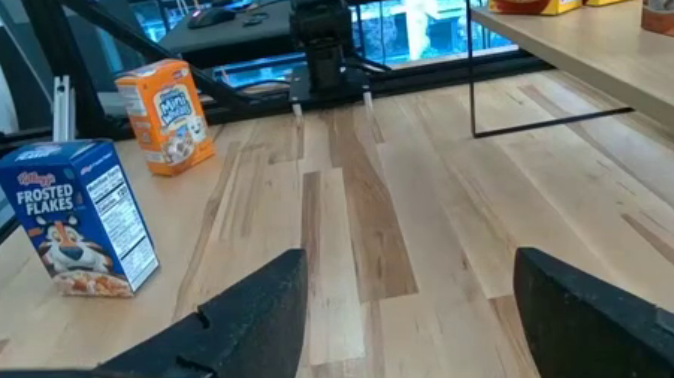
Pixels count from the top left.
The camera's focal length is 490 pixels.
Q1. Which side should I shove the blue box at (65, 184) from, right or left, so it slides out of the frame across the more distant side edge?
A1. left

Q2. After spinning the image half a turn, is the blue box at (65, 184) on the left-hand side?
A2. no

